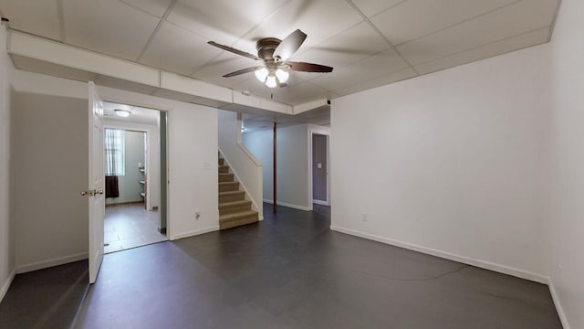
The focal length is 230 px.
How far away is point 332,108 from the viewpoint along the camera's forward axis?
4152mm

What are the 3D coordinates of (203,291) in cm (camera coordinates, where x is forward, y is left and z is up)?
(217, 83, -120)

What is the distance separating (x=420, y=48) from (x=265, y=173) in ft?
17.6

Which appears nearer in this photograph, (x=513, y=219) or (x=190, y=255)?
(x=513, y=219)

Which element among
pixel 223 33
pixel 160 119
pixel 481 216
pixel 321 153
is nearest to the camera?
pixel 223 33

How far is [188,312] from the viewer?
187 cm

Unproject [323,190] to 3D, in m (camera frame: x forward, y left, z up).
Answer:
(6.71, -0.92, -0.76)

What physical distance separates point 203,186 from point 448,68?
4.00 metres

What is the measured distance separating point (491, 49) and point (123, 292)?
14.3 feet

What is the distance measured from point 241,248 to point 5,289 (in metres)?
2.23

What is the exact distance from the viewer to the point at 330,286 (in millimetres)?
2254

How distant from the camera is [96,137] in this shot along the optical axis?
2.46 metres

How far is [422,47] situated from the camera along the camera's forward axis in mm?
2375

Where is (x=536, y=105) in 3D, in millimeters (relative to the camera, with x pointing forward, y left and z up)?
(2309, -2444, 589)

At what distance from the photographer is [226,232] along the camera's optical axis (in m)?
4.05

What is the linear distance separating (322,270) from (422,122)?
2.30 meters

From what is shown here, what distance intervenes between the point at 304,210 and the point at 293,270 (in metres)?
3.23

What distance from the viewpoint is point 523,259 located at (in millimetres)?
2389

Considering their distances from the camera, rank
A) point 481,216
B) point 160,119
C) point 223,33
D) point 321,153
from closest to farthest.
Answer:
point 223,33, point 481,216, point 160,119, point 321,153

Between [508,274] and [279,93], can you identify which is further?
[279,93]

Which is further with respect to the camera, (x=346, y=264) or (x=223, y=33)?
(x=346, y=264)

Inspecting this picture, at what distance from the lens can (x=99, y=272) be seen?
8.29 feet

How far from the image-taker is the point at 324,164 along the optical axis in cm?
673
